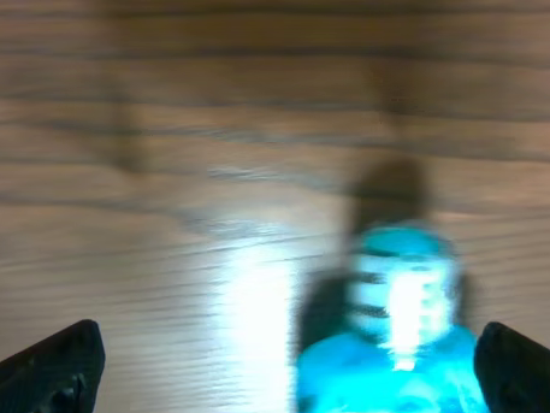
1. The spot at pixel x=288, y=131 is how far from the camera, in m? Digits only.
0.132
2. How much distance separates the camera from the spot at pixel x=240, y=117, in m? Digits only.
0.130
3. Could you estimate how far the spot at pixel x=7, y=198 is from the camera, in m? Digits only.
0.134
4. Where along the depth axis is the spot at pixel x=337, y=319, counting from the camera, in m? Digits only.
0.155
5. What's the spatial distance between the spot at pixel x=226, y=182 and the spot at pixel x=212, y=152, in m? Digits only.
0.011
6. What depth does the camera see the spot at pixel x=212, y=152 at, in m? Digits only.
0.133
